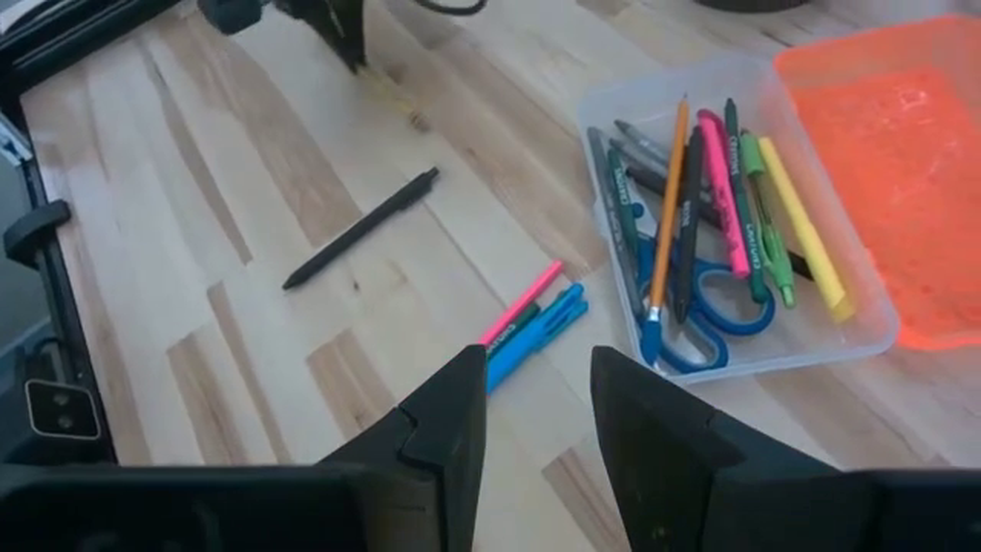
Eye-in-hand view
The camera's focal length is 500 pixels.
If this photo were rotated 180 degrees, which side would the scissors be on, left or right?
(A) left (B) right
A
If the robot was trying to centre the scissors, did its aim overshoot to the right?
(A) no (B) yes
A
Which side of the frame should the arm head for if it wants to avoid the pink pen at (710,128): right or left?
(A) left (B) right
A
